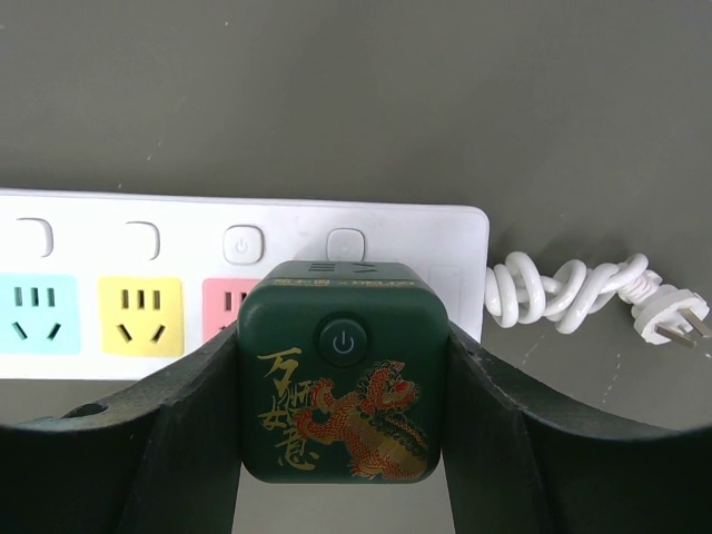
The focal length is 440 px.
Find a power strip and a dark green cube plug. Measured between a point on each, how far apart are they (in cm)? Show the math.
Power strip: pixel (119, 283), depth ~ 17.2 cm
Dark green cube plug: pixel (342, 342), depth ~ 11.2 cm
Difference across the image ~ 9.1 cm
Depth difference = 17.2 - 11.2 = 6.0 cm
Straight-line distance = sqrt(difference across the image**2 + depth difference**2) = sqrt(9.1**2 + 6.0**2) = 10.9 cm
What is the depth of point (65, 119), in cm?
18.8
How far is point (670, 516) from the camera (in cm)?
4.4
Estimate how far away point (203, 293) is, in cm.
17.5
